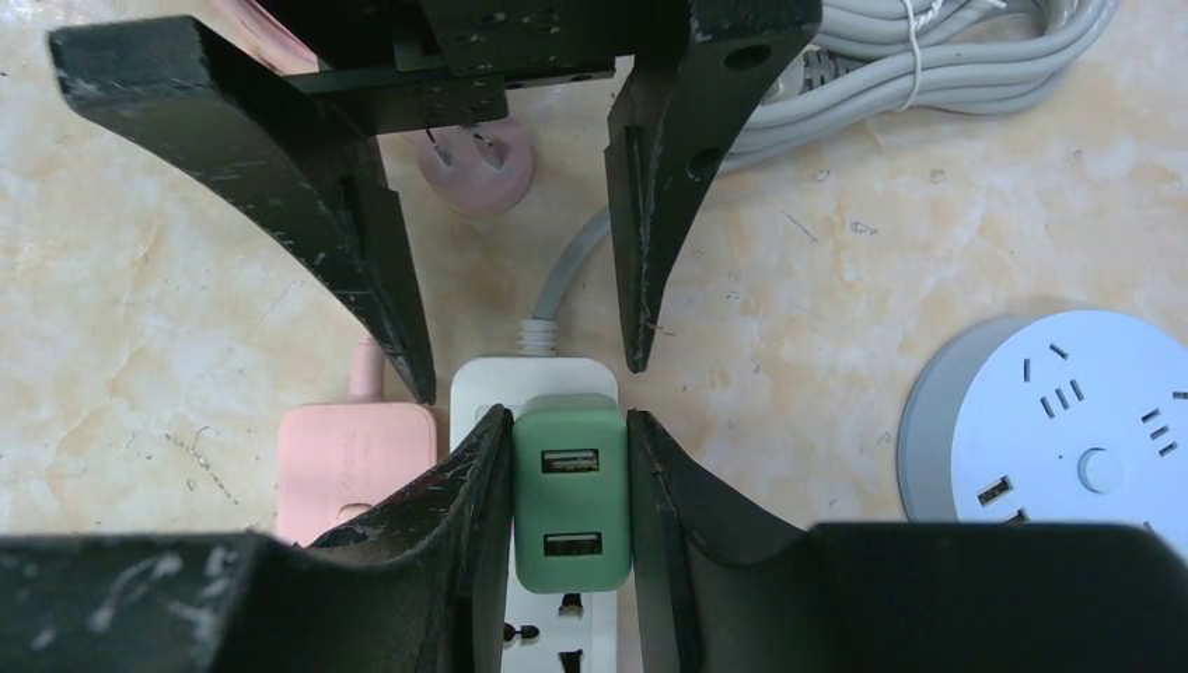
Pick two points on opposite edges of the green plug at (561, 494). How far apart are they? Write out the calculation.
Physical size: about 1.8 cm
Edges: (513, 496), (627, 492)
Size in pixels = sqrt((627 - 513)^2 + (496 - 492)^2) = 114 px
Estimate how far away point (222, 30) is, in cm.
20.7
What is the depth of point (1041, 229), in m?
0.236
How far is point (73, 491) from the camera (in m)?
0.192
